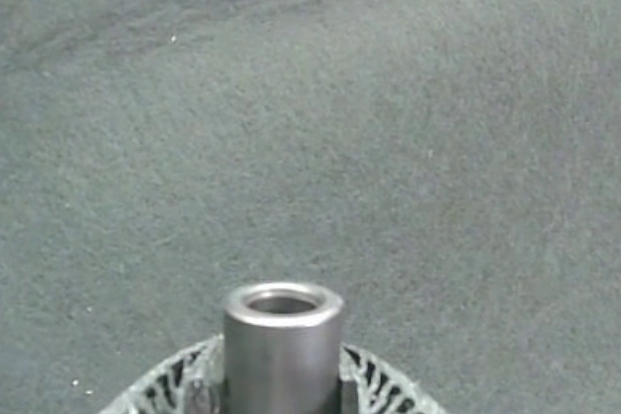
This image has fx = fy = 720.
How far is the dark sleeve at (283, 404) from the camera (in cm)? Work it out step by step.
Physical size ≈ 2.2 cm
Edge pixels: (208, 403), (341, 405)
Size in the image = √((341 − 208)² + (405 − 403)²) = 133 px
Depth = focal length × physical size ÷ size in the image = 720 × 2.2 ÷ 133 = 11.9 cm
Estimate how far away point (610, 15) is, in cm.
31.9
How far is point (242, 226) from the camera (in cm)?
21.3
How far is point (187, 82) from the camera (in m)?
0.231
